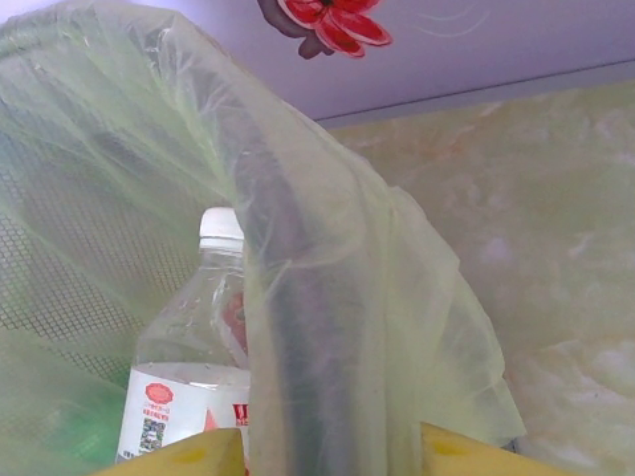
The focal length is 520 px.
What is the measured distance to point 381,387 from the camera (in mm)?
79

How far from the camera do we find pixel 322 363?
76 mm

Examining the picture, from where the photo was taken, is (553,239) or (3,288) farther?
(553,239)

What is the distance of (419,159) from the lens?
397 mm

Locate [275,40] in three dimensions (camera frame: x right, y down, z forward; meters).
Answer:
(-0.032, -0.149, 0.390)

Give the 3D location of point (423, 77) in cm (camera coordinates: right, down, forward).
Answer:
(8.2, -12.5, 40.5)

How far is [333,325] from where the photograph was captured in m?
0.078

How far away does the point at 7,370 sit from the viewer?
0.247 metres

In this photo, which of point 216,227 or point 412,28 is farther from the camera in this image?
point 412,28

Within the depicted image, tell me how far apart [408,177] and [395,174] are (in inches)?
0.45

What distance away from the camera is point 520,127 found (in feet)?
1.200

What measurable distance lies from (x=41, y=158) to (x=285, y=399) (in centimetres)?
22.3

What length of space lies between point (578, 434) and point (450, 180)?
7.23 inches

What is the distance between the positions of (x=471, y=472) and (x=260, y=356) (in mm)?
34

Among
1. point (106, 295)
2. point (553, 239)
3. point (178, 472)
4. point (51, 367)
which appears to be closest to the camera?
point (178, 472)

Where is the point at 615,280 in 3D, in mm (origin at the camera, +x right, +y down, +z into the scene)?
(175, 25, 304)

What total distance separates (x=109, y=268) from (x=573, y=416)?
27.6 centimetres

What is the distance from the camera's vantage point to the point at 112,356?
290mm

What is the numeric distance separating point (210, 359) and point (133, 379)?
0.033 metres

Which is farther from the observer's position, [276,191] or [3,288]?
[3,288]

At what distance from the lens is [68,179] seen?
257 mm

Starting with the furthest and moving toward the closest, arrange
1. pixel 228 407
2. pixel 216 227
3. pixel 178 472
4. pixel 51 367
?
1. pixel 51 367
2. pixel 216 227
3. pixel 228 407
4. pixel 178 472

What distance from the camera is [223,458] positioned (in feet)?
0.253
